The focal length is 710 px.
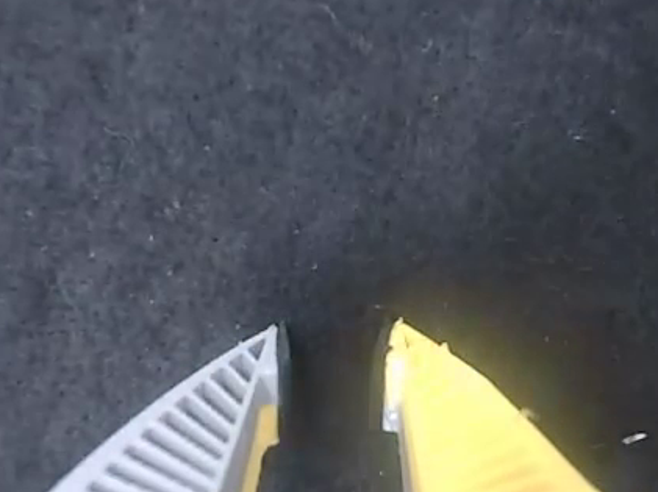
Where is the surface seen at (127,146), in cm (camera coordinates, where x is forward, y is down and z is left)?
(11.1, -1.5, 3.1)

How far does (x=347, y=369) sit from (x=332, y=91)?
0.046 m

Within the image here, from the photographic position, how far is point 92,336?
0.387 ft

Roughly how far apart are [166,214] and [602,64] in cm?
7.3

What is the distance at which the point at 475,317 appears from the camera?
11.9 cm

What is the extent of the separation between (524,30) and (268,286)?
58 mm

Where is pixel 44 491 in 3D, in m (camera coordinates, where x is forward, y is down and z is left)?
(0.124, 0.042, 0.048)

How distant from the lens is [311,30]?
4.27 inches

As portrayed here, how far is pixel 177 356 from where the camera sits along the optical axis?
0.391 ft

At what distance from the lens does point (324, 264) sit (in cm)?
11.7

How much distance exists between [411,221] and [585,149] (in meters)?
0.030

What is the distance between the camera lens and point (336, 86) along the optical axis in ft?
0.363

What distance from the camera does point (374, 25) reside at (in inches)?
4.28

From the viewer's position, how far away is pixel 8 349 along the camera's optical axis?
0.386ft

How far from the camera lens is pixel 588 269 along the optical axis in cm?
11.8

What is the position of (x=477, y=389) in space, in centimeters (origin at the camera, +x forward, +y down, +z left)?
(10.2, 2.1, -2.2)

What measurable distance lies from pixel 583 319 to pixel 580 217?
0.058 feet

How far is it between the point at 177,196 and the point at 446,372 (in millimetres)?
50
